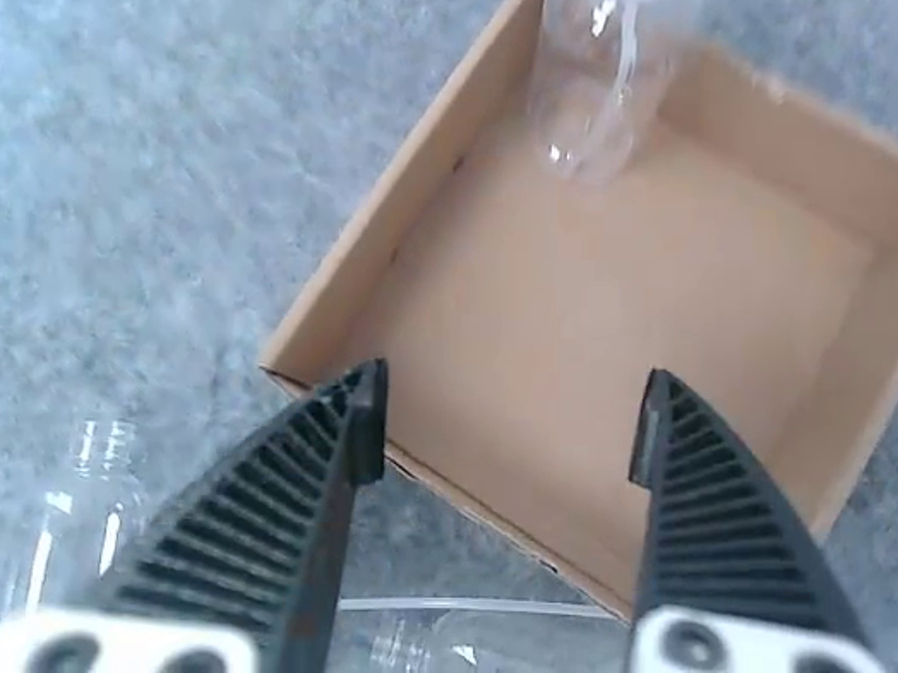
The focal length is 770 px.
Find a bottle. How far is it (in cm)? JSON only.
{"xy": [86, 514], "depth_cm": 27.0}
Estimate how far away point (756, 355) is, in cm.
26.8
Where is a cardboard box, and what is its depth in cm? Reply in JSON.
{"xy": [777, 257], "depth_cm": 27.8}
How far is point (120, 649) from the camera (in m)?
0.072
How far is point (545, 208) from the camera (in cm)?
28.0
